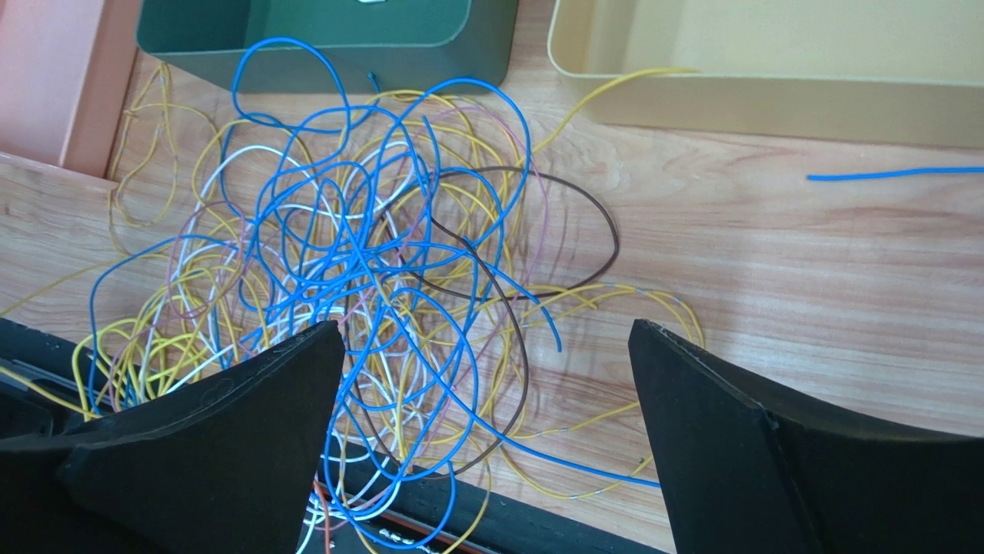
Estimate the straight-line distance from the gripper tips to the green tray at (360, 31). Say it as you would aloud. -> Twenty-three centimetres.
